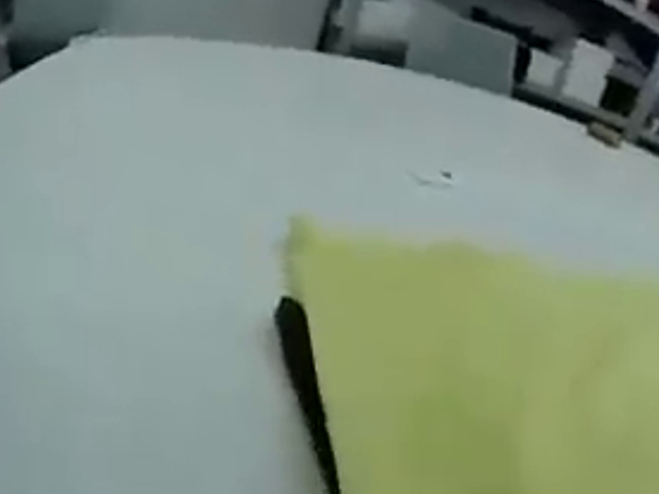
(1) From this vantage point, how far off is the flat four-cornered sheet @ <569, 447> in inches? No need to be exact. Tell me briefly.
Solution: It's 6 inches away.
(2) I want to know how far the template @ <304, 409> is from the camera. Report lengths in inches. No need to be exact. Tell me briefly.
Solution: Estimated at 7 inches.
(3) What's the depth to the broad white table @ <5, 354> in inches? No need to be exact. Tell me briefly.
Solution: About 6 inches.
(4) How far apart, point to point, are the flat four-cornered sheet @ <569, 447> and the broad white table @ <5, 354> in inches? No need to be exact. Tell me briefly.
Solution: The distance is about 9 inches.
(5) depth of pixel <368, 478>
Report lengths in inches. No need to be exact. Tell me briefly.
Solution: It's about 5 inches away.
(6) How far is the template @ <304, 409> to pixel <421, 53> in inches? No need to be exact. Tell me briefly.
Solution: 70 inches or so.
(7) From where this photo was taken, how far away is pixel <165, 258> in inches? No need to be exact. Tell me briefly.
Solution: It's 9 inches away.
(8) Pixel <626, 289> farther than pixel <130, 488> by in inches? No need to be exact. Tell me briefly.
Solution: About 6 inches further away.
